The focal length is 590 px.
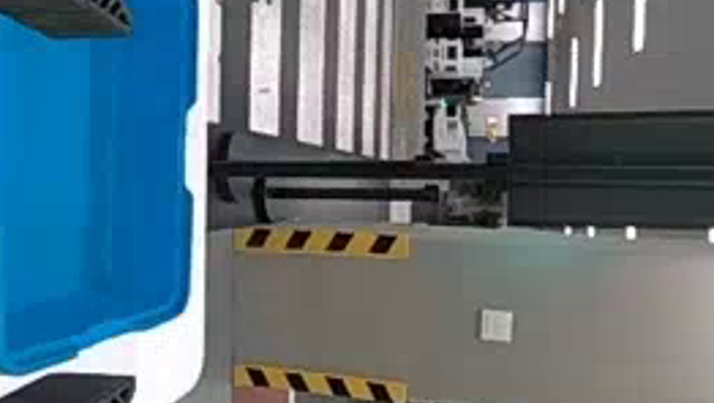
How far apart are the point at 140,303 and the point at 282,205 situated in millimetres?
2753

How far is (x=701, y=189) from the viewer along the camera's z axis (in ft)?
5.394

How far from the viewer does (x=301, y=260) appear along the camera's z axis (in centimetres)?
261.6

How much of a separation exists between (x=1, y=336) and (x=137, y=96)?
276mm

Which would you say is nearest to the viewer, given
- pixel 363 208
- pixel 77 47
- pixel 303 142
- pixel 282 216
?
pixel 77 47

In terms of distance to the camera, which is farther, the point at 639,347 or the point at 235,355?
the point at 235,355

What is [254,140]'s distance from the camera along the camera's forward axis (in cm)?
289.6

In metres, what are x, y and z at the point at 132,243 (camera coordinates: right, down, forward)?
(-0.217, 0.041, 0.567)

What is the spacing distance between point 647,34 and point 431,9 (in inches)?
155.10

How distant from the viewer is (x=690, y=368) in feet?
7.548

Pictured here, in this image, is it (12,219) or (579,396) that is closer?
(12,219)

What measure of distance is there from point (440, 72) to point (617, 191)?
27.264 feet

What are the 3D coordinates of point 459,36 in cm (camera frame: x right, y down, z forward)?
(163.8, -265.4, 953.1)

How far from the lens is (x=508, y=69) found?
405.72 inches

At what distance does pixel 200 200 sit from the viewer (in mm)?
757

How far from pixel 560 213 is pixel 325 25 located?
2705 millimetres

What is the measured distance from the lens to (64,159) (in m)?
0.509

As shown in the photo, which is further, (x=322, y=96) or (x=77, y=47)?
(x=322, y=96)

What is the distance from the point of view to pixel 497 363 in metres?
2.451

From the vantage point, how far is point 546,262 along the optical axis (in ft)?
7.904

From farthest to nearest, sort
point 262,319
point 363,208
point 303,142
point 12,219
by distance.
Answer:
point 363,208
point 303,142
point 262,319
point 12,219

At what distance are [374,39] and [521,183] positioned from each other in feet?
14.043

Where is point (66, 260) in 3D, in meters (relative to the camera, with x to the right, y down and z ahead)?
(-0.257, 0.052, 0.519)
